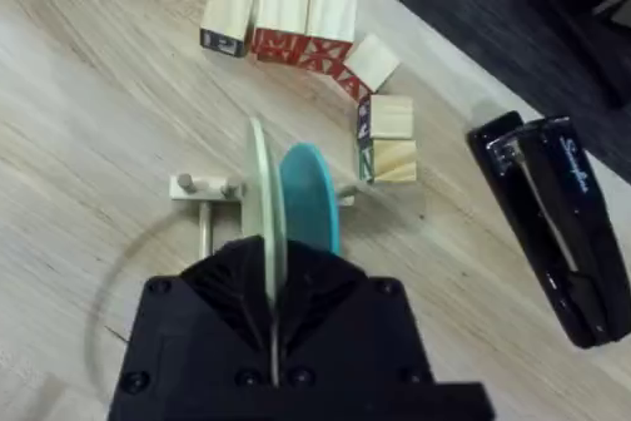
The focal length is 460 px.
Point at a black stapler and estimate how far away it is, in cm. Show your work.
Location: (559, 226)
Endpoints: (509, 113), (621, 337)
Size in pixels = √((621 − 509)² + (337 − 113)²) = 250 px
Actual size ≈ 17.5 cm
Distance from the camera = focal length × actual size ÷ size in pixels = 460 × 17.5 ÷ 250 = 32.2 cm
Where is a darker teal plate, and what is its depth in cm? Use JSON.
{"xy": [309, 206], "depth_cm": 23.9}
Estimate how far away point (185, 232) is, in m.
0.319
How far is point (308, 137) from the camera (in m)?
0.332
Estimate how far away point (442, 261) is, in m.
0.341
